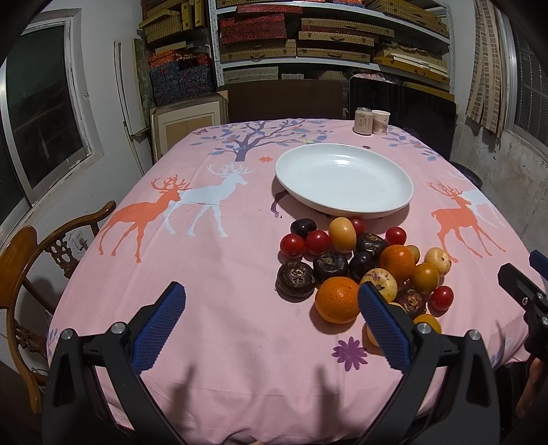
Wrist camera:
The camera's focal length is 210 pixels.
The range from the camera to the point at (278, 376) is 0.147 meters.
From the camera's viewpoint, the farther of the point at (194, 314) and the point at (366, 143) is the point at (366, 143).
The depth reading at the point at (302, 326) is 0.187 meters.
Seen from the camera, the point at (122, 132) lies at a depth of 1.140 meters.
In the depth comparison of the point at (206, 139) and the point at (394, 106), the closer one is the point at (206, 139).
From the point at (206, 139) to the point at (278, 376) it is 0.683 meters.
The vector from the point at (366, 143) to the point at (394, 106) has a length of 1.043 meters.
